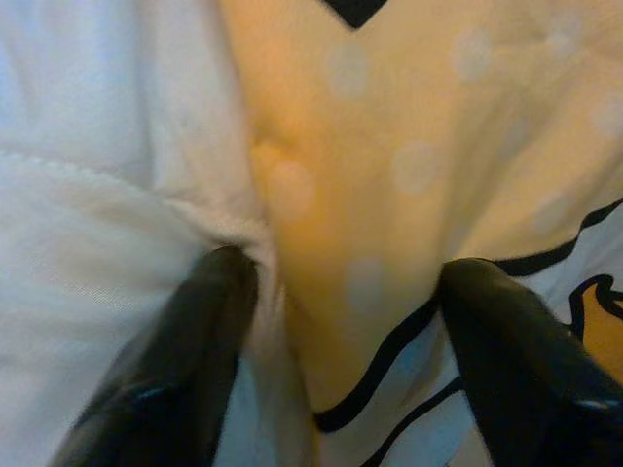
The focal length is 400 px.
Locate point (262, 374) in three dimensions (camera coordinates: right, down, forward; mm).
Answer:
(-13, 35, 99)

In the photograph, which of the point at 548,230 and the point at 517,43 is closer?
the point at 517,43

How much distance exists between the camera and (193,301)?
73 millimetres

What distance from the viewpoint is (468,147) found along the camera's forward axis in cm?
8.8

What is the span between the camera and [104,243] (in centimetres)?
8.2

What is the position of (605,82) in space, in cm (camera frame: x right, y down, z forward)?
(7.1, -3.7, 9.5)

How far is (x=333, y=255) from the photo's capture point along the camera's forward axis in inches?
3.41

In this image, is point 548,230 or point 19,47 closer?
point 19,47

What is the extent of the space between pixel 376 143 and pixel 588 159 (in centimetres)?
6.1

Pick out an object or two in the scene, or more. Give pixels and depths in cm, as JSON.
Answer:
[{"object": "blanket", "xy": [389, 195], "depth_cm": 8.4}, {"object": "white sheet", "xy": [89, 195], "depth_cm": 7.9}]

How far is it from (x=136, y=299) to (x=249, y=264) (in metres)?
0.026

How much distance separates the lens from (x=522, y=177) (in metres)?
0.099

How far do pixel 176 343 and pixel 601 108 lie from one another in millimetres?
110

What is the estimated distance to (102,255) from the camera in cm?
8.2

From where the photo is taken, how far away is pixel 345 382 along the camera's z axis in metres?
0.102

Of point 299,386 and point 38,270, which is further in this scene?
point 299,386

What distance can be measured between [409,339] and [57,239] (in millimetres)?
83

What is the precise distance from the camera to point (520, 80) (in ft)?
0.292
